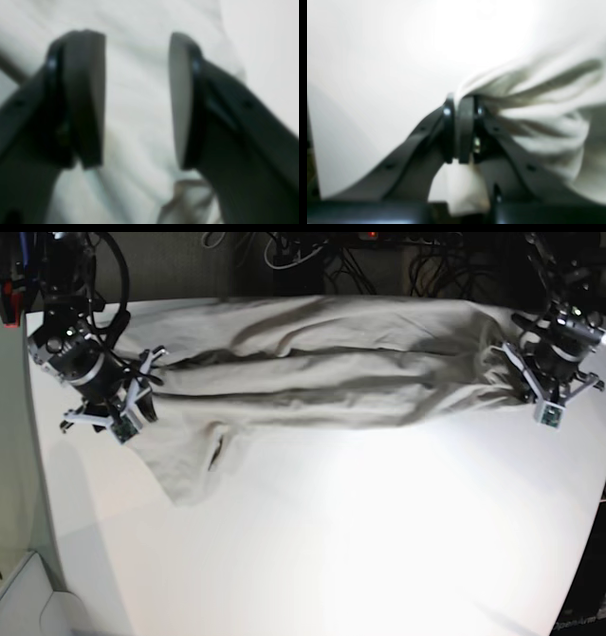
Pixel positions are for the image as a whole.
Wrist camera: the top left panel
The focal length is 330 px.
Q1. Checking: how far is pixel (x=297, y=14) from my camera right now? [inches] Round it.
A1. roughly 9 inches

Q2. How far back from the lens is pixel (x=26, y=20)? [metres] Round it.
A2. roughly 0.16 metres

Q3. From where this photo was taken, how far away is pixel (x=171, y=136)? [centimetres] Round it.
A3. roughly 20 centimetres

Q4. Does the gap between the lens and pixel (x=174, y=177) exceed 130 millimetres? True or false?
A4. true

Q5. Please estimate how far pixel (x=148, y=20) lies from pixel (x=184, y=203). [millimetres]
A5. roughly 107 millimetres

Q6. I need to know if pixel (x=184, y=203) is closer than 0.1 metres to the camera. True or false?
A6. false

